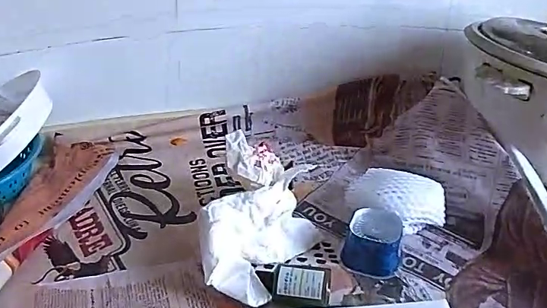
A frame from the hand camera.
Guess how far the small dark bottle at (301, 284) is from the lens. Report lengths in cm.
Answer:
42.3 cm
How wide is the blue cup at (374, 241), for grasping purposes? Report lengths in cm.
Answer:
6.0 cm
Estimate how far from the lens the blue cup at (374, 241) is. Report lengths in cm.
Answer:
47.6 cm
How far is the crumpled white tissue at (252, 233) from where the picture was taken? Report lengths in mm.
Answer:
460 mm
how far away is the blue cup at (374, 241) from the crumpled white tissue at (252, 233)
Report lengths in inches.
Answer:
4.8 in
